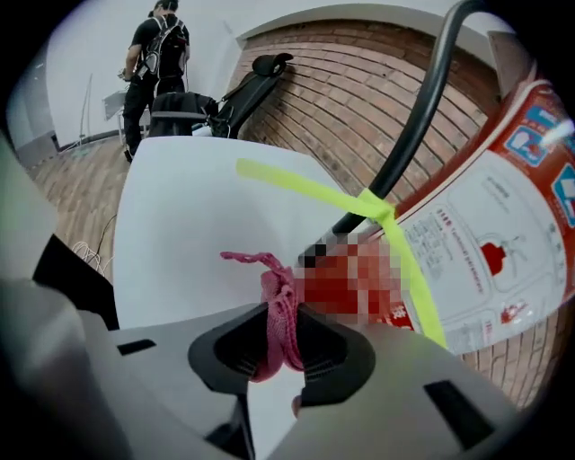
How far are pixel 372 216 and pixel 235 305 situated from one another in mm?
158

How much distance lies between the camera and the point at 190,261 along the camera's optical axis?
0.14 metres

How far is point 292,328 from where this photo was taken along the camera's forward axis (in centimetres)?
9.3

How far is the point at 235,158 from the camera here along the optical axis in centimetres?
28.8

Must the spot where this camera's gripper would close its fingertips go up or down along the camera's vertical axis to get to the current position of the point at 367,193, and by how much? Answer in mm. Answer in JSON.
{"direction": "up", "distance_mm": 80}

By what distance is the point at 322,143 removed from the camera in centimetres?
49.5

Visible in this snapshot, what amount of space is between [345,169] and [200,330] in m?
0.58

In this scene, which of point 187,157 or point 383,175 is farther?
point 187,157

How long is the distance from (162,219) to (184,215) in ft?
0.11

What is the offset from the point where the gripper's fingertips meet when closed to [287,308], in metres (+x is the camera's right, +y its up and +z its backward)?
(0.009, -0.001, 0.010)

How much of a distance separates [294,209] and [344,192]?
30.7 centimetres

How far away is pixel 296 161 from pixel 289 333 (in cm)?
48.8

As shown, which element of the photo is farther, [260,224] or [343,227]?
[260,224]

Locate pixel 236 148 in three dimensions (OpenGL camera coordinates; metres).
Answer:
(-0.127, 0.240, -0.315)

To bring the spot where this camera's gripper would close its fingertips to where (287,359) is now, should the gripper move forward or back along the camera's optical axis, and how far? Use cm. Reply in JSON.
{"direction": "back", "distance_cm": 2.1}

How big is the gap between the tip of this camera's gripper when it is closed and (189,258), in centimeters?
11.8

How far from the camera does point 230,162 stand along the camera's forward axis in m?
0.27

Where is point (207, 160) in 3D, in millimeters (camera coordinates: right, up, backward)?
(-164, 166, -244)

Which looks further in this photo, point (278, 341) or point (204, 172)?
point (204, 172)

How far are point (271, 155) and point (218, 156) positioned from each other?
16.9cm

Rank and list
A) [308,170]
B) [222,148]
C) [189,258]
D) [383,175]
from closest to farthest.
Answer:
[383,175] → [189,258] → [222,148] → [308,170]

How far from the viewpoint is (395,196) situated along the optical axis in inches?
13.40

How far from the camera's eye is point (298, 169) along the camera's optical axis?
40.3 centimetres

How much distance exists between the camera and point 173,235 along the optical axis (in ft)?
0.48

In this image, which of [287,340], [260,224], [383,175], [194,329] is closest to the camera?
[383,175]

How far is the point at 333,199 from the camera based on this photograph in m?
0.06

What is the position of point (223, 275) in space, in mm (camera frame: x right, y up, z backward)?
(-74, -45, -154)
